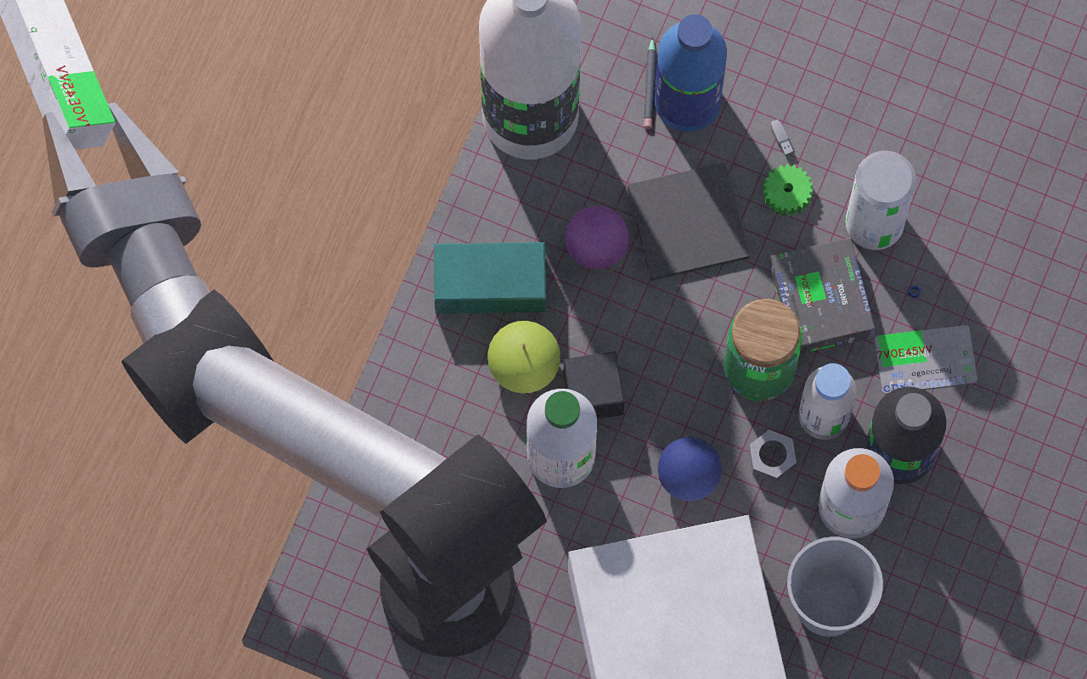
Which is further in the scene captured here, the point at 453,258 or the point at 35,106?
the point at 35,106

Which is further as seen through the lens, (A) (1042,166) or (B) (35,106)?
(B) (35,106)

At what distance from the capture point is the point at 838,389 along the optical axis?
369.5 cm

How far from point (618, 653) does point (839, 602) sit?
0.218 metres

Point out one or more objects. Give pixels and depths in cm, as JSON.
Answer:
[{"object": "gear", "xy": [791, 182], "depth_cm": 385.4}, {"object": "pen", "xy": [650, 86], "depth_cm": 388.7}]

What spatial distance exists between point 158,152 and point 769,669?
69.1 centimetres

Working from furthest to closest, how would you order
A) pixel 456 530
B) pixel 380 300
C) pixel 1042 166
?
pixel 380 300, pixel 1042 166, pixel 456 530

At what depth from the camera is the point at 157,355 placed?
11.683ft

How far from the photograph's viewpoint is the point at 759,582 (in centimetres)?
369.0

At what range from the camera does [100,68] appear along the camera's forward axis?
4.856 meters

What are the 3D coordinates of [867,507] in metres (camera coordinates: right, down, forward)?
(0.280, 0.145, 3.691)

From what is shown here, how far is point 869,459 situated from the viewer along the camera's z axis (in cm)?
367.0

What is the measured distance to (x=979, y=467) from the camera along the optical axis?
3.799 m

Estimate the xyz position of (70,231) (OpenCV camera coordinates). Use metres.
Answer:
(-0.402, -0.092, 3.629)

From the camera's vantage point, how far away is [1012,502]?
3.790 metres

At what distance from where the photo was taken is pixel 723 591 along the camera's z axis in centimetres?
368.8

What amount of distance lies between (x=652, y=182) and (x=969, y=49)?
0.319 m

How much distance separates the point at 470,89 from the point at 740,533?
1.259 metres
